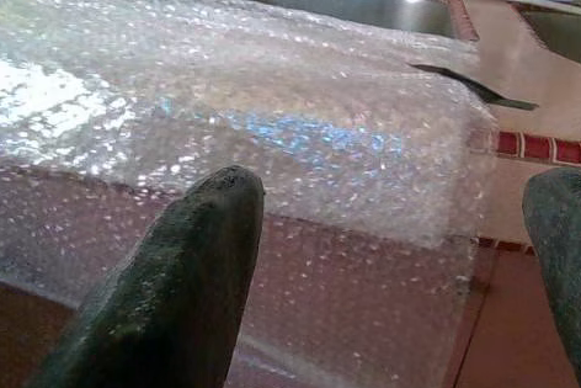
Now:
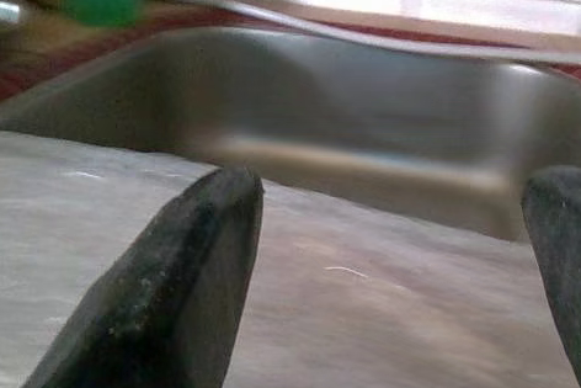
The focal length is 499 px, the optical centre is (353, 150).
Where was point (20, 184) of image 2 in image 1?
[152, 1]
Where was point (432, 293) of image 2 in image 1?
[318, 27]
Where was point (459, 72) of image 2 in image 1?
[375, 1]
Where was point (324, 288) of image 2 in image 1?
[279, 23]
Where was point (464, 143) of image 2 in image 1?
hidden
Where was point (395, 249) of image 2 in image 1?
[307, 19]
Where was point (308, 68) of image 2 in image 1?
[275, 0]
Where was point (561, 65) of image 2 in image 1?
out of view
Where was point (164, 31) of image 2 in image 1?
out of view
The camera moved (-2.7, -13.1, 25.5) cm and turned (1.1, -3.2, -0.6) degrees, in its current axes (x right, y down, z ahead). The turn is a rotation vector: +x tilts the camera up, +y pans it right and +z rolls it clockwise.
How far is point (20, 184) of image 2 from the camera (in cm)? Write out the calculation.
Match in image 1: (152, 1)
Lens distortion: small
Corrected for the turn = (152, 1) rotated by (-1.1, 3.2, 0.6) degrees = (186, 12)
Disparity in y = 12 - 184 = -172 px
Pixels from centre = 12 - 150 = -138 px
Depth = (focal length × move down - pixels from centre × move ahead) / disparity = (499 × (-13.1) - (-138) × 25.5) / (-172) = (-6536.9 - (-3519)) / (-172) = -3017.9 / (-172) = 17.5 cm
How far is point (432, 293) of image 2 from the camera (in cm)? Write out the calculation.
Match in image 1: (318, 27)
Lens distortion: small
Corrected for the turn = (318, 27) rotated by (-1.1, 3.2, 0.6) degrees = (347, 37)
Disparity in y = 37 - 293 = -256 px
Pixels from centre = 37 - 150 = -113 px
Depth = (focal length × move down - pixels from centre × move ahead) / disparity = (499 × (-13.1) - (-113) × 25.5) / (-256) = (-6536.9 - (-2881.5)) / (-256) = -3655.4 / (-256) = 14.3 cm
